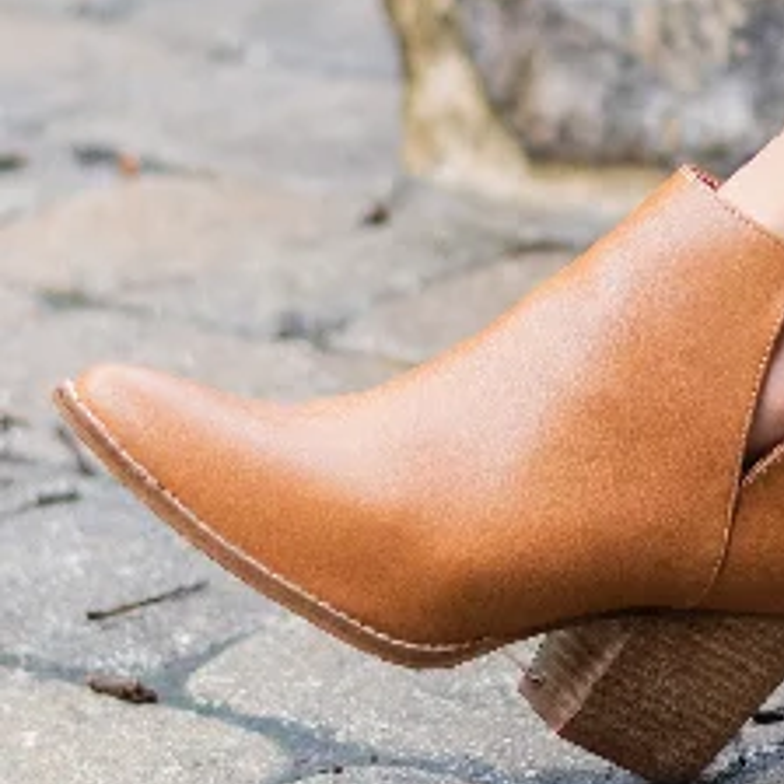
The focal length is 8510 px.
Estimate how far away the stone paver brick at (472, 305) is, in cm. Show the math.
Opposite edges: (349, 352), (568, 244)
Actual size ≈ 9.3 cm
Apparent size = √((568 − 349)² + (352 − 244)²) = 244 px
Depth = focal length × actual size / apparent size = 8510 × 9.3 / 244 = 324.4 cm
